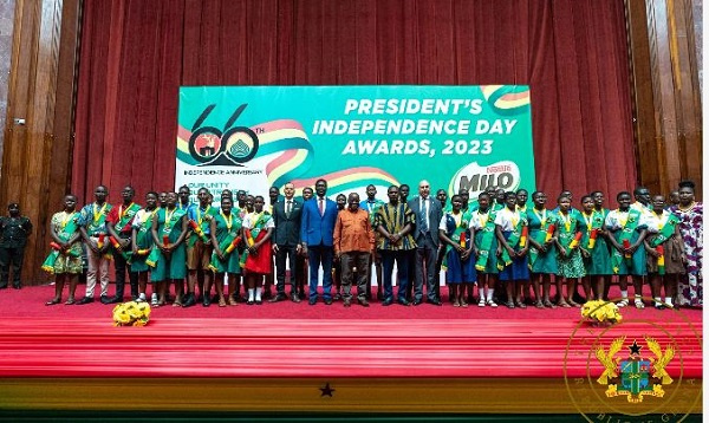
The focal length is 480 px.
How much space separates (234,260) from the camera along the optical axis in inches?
195

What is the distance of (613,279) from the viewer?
293 inches

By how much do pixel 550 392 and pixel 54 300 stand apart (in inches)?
194

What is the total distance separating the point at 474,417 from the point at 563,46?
23.8 ft

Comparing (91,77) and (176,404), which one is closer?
(176,404)

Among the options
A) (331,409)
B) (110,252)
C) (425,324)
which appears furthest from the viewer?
(110,252)

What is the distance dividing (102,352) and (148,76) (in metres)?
6.20

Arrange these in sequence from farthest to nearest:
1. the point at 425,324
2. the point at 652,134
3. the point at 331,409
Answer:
the point at 652,134
the point at 425,324
the point at 331,409

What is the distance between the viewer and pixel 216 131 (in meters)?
7.82

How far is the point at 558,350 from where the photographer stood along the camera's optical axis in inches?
130

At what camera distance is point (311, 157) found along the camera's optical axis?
780cm

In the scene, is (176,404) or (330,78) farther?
(330,78)

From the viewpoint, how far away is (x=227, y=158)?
7773 mm

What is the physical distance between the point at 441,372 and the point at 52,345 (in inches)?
110

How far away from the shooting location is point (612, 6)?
832 cm

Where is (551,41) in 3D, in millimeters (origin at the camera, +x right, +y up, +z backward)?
(3432, 2958, -8297)

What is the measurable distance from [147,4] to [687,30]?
29.7 feet

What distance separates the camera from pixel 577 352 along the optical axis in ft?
10.4

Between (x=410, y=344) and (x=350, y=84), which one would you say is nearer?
(x=410, y=344)

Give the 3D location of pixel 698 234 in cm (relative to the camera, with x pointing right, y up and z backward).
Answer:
(341, -23, -470)

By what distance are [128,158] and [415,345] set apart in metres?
6.58

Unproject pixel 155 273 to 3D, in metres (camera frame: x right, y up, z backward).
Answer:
(-2.02, -0.63, -4.83)

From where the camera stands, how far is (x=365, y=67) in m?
8.29
